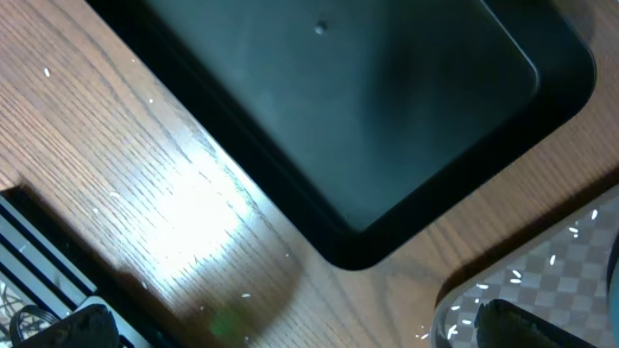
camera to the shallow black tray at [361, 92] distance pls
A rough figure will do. Its depth is about 10 in.
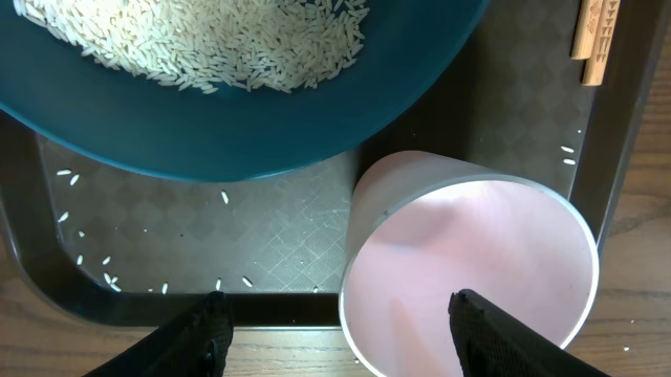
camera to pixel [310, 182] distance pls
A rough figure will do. Its depth is about 7 in.
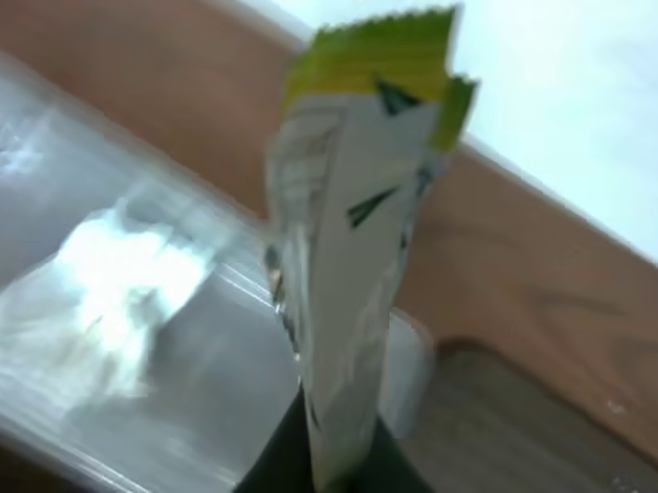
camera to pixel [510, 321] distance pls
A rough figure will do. Its depth is about 15 in.
